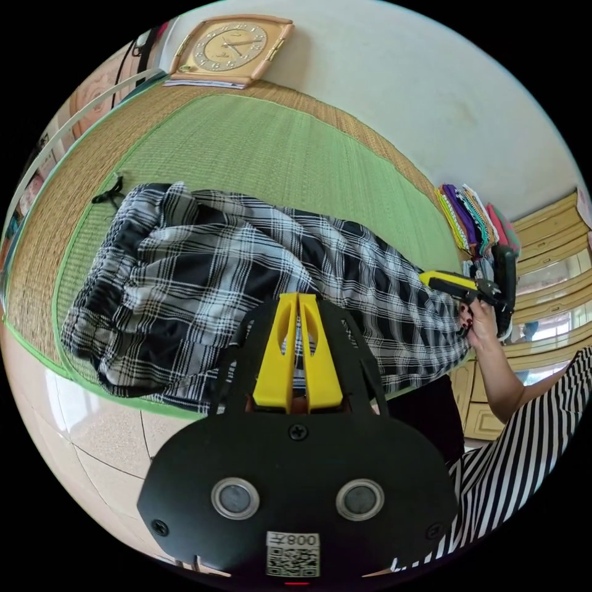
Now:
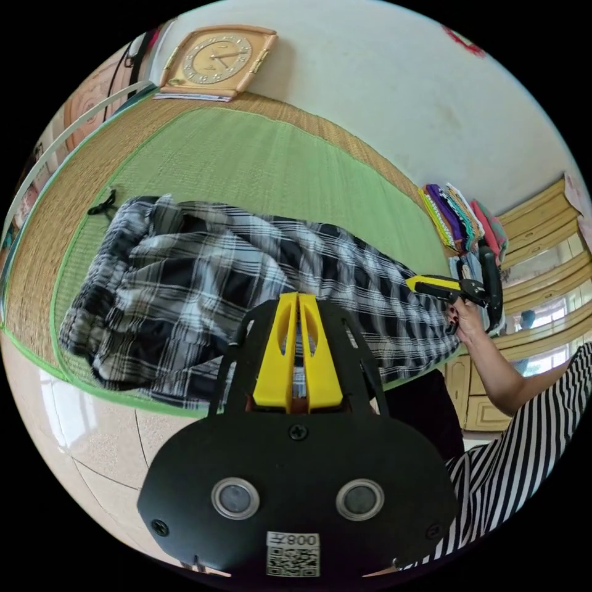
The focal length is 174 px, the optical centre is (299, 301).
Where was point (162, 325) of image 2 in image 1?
[175, 325]
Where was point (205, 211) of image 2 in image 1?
[221, 201]
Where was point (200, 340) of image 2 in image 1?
[217, 342]
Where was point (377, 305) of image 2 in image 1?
[395, 310]
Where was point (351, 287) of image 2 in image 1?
[371, 290]
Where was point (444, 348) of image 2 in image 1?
[454, 355]
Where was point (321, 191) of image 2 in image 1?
[342, 186]
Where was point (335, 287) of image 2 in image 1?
[356, 289]
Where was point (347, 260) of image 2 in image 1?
[369, 261]
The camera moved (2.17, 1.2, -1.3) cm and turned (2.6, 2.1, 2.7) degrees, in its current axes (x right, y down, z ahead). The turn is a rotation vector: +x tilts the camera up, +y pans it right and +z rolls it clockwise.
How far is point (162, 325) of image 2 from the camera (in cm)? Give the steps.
Match in image 1: (175, 325)
Lens distortion: too large to triangulate
Depth ≈ 16.1 cm
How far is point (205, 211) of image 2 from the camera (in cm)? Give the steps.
Match in image 1: (221, 201)
Lens distortion: too large to triangulate
Depth ≈ 21.6 cm
